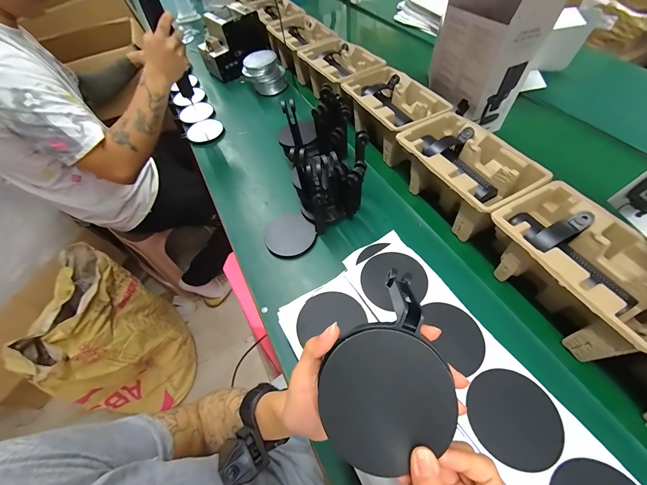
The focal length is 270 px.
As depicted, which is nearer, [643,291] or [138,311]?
[643,291]

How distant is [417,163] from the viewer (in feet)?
1.67

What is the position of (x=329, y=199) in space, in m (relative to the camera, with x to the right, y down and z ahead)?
(0.012, -0.080, 0.514)

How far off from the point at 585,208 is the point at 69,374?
1.15m

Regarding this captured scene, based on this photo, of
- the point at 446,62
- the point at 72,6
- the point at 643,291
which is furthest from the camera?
the point at 72,6

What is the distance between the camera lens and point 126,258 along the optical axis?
3.688ft

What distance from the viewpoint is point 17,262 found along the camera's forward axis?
3.121 feet

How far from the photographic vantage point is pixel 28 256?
96.3 cm

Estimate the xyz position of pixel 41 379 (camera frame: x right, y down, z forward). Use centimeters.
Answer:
(-67.4, 32.7, 65.4)

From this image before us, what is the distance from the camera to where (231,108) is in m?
0.83

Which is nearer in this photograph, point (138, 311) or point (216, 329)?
point (138, 311)

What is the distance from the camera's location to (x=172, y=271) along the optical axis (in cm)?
110.6

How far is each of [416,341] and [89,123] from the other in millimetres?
758

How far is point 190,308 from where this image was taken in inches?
48.41

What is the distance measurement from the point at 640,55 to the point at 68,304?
2625 millimetres

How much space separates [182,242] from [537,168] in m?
1.59

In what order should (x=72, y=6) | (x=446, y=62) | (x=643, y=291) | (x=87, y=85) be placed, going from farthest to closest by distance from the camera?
1. (x=72, y=6)
2. (x=87, y=85)
3. (x=446, y=62)
4. (x=643, y=291)

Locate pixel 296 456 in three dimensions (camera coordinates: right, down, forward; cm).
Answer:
(-3.9, 31.1, 39.8)

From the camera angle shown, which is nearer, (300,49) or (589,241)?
(589,241)

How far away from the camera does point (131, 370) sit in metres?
0.85

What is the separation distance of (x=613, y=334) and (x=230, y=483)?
0.44 meters

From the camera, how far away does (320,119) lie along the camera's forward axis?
0.51m

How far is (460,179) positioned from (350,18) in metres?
1.21
